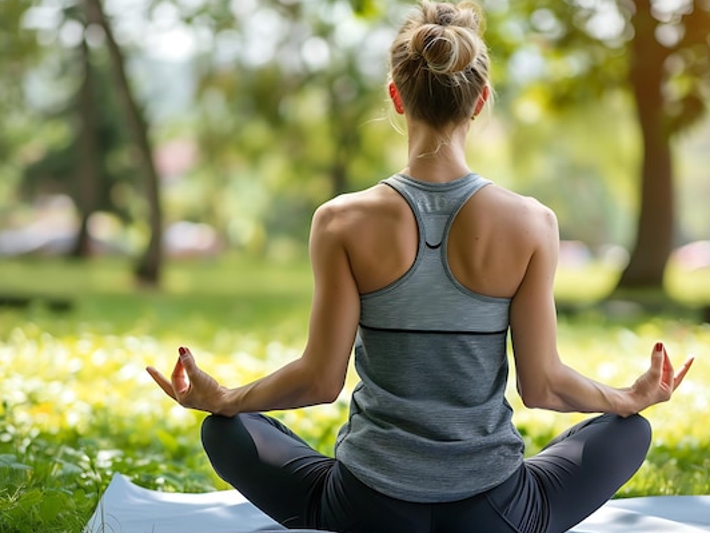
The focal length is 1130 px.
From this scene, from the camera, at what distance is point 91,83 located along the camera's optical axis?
30.1m

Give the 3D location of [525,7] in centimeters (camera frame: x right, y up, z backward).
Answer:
(223, 340, -1483)

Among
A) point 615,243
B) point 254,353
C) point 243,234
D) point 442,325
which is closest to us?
point 442,325

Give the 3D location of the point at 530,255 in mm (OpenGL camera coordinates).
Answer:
(424, 26, -2730)

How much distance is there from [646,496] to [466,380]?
1.83 meters

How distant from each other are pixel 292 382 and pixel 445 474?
45cm

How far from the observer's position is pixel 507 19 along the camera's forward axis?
54.6ft

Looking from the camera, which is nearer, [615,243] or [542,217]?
[542,217]

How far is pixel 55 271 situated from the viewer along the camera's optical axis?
24179 millimetres

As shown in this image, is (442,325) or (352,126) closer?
(442,325)

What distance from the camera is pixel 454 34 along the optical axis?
2.71 metres

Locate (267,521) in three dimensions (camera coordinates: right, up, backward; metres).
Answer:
(-0.28, -0.82, -3.67)

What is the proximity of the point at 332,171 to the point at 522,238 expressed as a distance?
28.8 m

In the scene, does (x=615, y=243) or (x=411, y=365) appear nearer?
(x=411, y=365)

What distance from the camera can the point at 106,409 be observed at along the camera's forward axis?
19.7 ft

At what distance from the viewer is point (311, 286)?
843 inches

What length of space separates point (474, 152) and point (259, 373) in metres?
29.7

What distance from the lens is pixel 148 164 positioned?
57.7ft

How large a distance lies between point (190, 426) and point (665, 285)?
1105cm

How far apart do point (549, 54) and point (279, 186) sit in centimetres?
1873

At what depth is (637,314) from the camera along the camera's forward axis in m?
12.6

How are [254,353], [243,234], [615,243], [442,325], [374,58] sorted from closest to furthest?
[442,325], [254,353], [374,58], [243,234], [615,243]

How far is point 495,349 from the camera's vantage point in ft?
8.99
